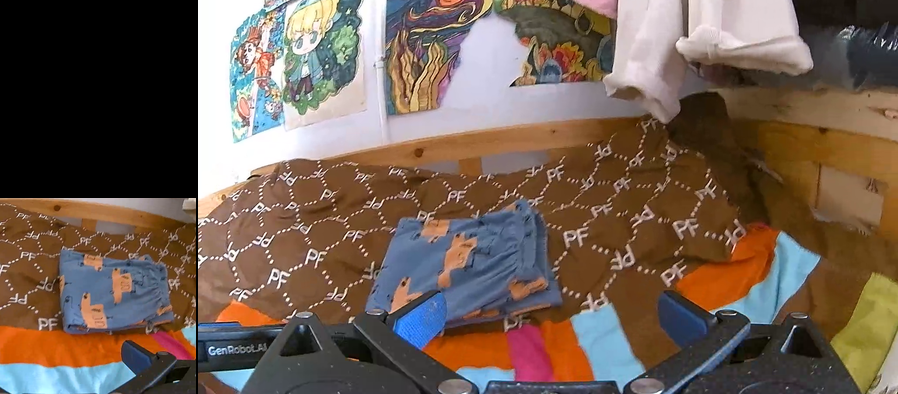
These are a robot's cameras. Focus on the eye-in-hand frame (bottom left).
the wooden bed rail located at (84,210) depth (from camera) = 566 millimetres
the blue pants located at (112,293) distance from lens = 352 millimetres
farther from lens, the spot at (8,283) or the spot at (119,218) = The spot at (119,218)
